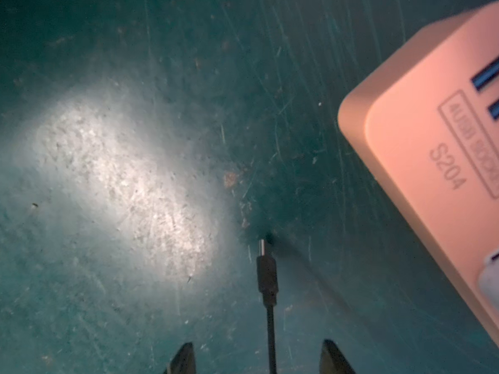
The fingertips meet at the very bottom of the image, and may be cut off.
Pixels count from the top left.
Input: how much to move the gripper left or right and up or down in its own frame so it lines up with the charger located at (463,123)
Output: right: 2.4 inches, up: 2.7 inches
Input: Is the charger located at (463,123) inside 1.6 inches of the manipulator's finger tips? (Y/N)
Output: N
